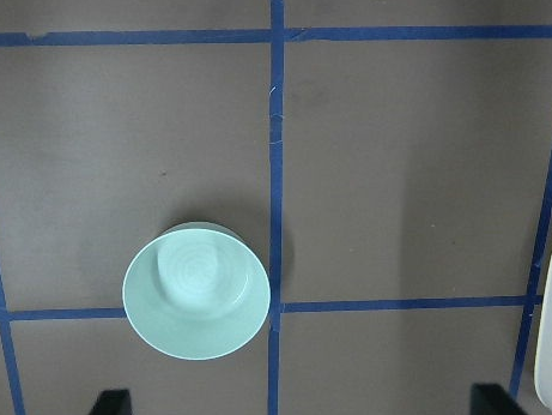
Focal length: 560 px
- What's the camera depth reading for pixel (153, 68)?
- 17 inches
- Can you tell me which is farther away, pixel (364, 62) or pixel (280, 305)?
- pixel (280, 305)
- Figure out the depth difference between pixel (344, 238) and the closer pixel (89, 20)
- 3 inches
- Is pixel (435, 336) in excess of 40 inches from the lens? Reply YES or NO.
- NO
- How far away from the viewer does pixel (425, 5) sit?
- 17 inches
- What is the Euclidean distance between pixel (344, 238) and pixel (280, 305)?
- 3 inches
